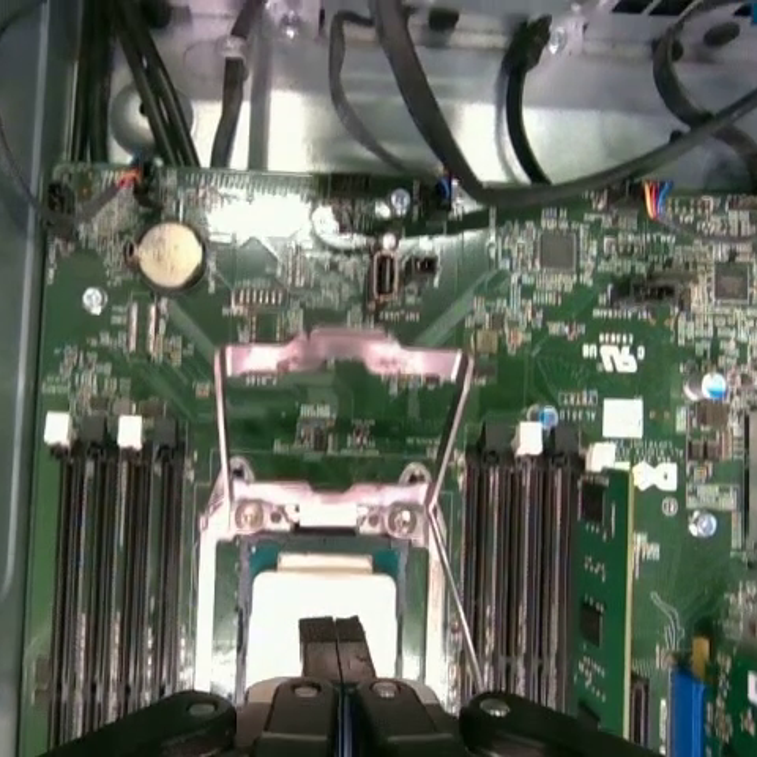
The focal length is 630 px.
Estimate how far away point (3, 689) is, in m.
0.18
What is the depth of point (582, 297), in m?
0.20
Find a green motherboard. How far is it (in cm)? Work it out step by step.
Location: (617, 347)
Edge pixels: (37, 460), (750, 462)
Size in the image = sqrt((750 - 37)^2 + (462 - 460)^2) = 713 px
Real size: about 22.6 cm
Depth = focal length * real size / size in the image = 630 * 22.6 / 713 = 20.0 cm
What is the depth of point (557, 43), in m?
0.21
